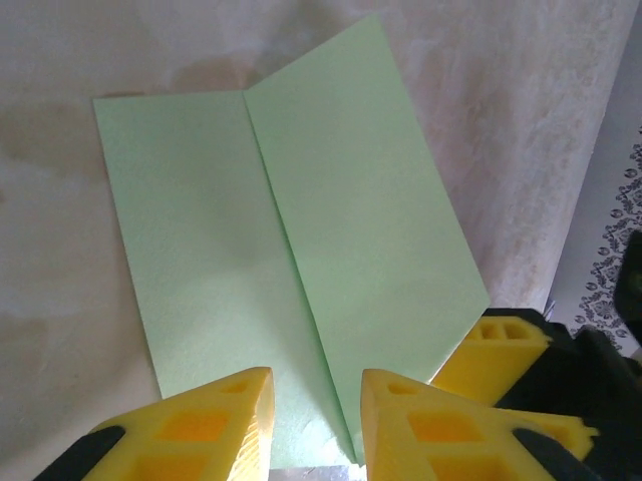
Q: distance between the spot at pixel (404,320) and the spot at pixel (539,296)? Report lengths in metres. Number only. 0.476
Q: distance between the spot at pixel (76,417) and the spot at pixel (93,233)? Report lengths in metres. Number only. 0.043
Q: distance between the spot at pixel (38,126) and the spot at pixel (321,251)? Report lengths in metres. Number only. 0.078
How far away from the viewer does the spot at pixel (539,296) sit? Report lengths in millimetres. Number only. 519
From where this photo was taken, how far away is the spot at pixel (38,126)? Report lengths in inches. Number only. 2.6
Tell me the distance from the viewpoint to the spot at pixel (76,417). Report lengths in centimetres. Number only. 8.7
